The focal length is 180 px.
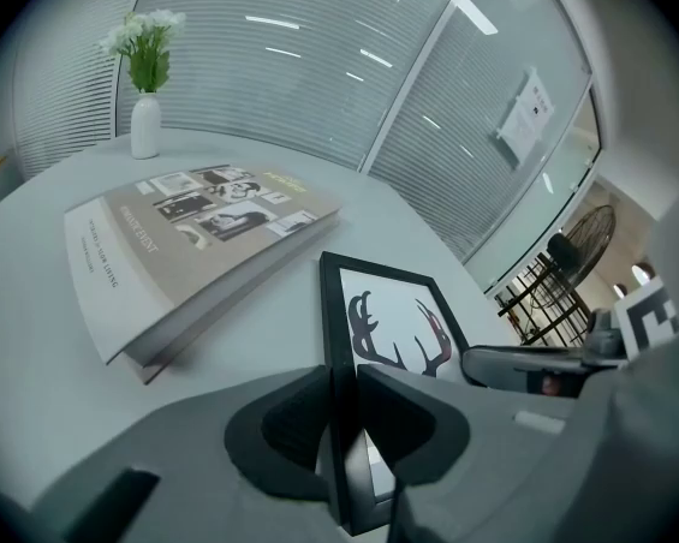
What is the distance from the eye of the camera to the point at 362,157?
2.128 feet

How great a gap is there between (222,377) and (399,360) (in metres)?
0.12

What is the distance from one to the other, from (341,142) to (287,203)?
59.4cm

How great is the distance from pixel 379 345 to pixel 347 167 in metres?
0.71

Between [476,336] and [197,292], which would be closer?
[197,292]

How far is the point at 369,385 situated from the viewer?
3.25 inches

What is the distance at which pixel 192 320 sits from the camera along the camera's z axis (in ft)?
0.28

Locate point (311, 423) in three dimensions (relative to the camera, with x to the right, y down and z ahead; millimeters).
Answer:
(-14, 74, 71)

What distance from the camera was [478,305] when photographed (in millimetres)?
255

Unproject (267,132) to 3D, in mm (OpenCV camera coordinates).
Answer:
(-252, -487, 527)

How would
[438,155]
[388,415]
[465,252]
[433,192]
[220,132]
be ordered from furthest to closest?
[465,252]
[433,192]
[438,155]
[220,132]
[388,415]

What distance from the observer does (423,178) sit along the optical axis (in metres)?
0.74

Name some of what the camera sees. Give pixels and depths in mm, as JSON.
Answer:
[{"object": "book", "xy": [186, 244], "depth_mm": 93}]

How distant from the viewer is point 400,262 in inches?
9.76

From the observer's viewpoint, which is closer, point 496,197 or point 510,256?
point 496,197

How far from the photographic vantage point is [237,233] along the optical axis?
116 mm

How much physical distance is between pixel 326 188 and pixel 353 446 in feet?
1.31

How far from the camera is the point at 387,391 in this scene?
69 mm
